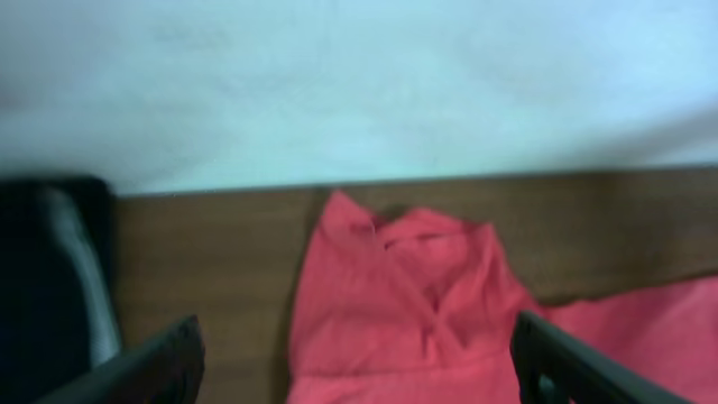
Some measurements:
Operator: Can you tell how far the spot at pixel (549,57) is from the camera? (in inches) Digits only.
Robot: 10.0
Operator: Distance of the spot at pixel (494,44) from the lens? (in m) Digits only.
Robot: 0.236
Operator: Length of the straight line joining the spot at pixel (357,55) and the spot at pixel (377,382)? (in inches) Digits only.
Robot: 9.7
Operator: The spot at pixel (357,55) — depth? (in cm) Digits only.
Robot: 23.0
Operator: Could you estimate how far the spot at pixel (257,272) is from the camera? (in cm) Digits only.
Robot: 32.0
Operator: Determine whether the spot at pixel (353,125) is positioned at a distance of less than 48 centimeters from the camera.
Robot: Yes
